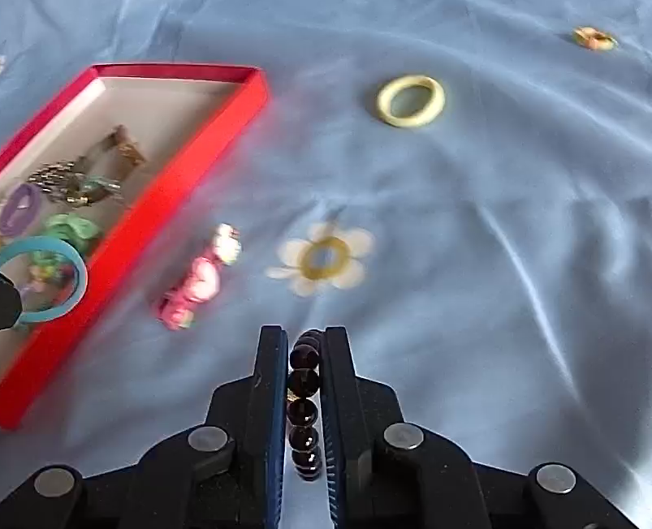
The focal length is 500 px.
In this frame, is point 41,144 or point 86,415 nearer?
point 86,415

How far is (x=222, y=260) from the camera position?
253mm

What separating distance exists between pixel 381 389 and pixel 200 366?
5.32 inches

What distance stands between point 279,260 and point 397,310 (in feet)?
0.23

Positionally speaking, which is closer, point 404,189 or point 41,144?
point 404,189

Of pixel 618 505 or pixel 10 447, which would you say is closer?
pixel 618 505

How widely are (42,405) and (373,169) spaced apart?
219 mm

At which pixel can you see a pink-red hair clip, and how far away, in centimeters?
(202, 280), 23.9 centimeters

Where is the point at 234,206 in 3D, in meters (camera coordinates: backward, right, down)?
(-0.283, -0.053, -0.033)

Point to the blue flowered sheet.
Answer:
(572, 222)

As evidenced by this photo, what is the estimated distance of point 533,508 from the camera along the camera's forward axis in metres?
0.07

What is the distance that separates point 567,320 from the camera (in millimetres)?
183

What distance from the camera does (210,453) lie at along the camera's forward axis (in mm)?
77

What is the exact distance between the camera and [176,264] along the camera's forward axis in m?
0.26

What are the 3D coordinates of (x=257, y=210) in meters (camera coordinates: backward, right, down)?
(-0.276, -0.038, -0.030)

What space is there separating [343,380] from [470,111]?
21.3cm

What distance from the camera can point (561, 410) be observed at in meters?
0.16

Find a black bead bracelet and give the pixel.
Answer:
[304,415]

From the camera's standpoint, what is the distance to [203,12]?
464mm

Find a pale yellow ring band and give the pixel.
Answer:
(410, 99)

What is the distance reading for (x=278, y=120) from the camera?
32.5cm

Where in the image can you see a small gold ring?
(593,38)

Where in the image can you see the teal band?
(80, 281)
